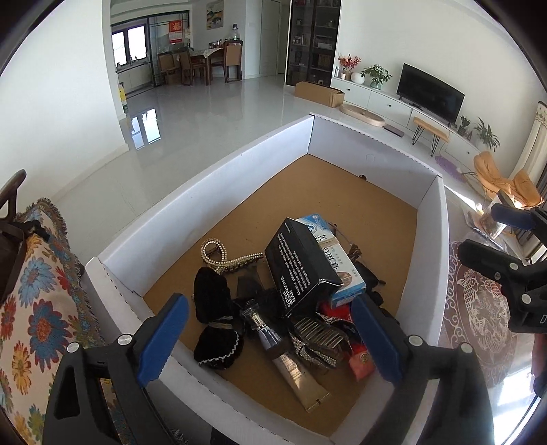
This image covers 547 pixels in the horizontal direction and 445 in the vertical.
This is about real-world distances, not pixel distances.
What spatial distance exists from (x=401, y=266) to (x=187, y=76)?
4.72 metres

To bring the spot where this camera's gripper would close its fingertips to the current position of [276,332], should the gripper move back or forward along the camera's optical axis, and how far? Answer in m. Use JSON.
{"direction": "forward", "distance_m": 0.040}

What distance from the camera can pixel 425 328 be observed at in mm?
143

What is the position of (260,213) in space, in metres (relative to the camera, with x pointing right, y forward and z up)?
(-0.011, 0.324, 0.039)

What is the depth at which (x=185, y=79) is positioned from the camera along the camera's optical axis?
314.8 cm

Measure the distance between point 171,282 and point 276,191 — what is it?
8.89 inches

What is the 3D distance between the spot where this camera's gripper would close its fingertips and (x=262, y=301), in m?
0.06

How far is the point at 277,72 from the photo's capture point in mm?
3472

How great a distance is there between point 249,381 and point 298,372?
0.155 ft

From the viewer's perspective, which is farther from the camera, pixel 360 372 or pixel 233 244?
pixel 233 244

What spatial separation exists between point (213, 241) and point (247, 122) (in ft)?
6.55

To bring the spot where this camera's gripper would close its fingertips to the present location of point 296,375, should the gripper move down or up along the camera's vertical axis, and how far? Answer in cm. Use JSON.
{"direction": "down", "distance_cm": 8.8}

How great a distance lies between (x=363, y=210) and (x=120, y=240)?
36.6 centimetres

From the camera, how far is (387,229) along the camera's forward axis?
1.064 ft

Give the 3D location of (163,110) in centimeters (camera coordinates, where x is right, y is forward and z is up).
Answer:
(-142.9, 224.2, 176.7)

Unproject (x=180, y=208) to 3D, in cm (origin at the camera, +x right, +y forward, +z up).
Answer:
(-9.5, 21.4, 3.3)

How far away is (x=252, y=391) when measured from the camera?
0.16m

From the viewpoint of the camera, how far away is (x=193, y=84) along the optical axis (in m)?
3.17

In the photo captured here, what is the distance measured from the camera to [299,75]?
251.8 cm

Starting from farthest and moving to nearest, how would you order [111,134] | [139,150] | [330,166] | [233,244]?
1. [139,150]
2. [111,134]
3. [330,166]
4. [233,244]

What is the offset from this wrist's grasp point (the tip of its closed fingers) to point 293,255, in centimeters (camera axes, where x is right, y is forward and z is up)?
(2.4, 6.1, 2.0)

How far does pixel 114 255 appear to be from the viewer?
0.523 ft

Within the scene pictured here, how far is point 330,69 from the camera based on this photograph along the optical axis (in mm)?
2173

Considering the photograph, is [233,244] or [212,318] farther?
[233,244]

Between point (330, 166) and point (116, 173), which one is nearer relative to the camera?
point (330, 166)

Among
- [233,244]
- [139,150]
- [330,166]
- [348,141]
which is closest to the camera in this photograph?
[233,244]

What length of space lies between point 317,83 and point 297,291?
3.33 metres
